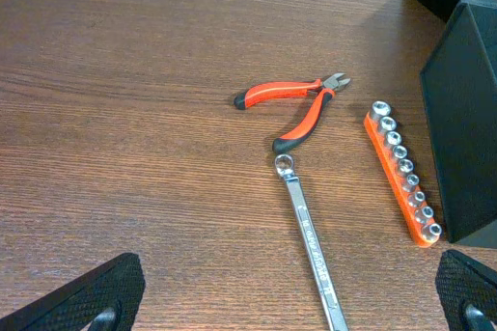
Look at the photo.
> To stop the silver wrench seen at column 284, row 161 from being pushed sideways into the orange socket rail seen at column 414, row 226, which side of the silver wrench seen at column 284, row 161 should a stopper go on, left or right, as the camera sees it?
right
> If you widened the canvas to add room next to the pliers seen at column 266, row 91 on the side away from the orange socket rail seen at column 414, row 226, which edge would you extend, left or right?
left
